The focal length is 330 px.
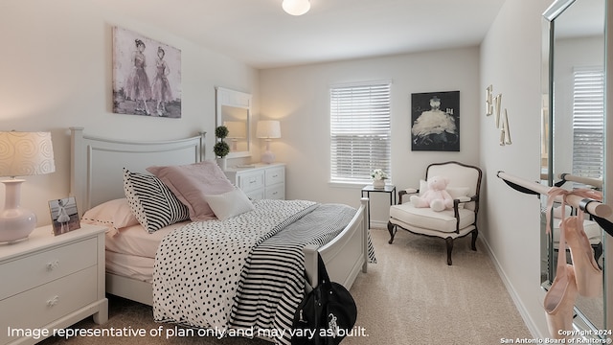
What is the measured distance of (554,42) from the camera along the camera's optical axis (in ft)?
5.15

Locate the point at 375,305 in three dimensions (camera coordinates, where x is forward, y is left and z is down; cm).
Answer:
(249, -52, 100)

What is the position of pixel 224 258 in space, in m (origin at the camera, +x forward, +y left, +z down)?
(1.92, 0.47, 0.50)

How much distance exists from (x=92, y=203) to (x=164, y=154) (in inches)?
34.8

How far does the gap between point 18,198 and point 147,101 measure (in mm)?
1540

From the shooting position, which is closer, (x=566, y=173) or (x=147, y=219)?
(x=566, y=173)

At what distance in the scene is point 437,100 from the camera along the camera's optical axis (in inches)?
171

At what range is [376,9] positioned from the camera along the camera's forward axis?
9.73 ft

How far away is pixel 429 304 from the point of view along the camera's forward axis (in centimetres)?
250

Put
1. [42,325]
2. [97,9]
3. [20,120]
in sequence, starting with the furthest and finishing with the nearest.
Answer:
[97,9]
[20,120]
[42,325]

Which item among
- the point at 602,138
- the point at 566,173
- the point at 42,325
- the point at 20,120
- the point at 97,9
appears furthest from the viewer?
the point at 97,9

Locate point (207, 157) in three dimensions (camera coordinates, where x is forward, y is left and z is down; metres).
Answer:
(4.14, 1.24, -0.19)

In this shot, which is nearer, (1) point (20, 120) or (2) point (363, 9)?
(1) point (20, 120)

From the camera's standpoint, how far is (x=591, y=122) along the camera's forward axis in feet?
4.06

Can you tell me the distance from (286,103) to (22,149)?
3637 mm

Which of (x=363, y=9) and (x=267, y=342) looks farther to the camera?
(x=363, y=9)

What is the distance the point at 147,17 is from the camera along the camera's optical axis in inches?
123

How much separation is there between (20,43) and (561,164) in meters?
3.38

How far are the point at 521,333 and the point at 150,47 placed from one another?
3.88 meters

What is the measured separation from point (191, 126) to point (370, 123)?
2.45 meters

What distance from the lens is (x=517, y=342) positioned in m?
2.02

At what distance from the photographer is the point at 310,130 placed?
16.7 feet

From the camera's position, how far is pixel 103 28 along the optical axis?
2896mm
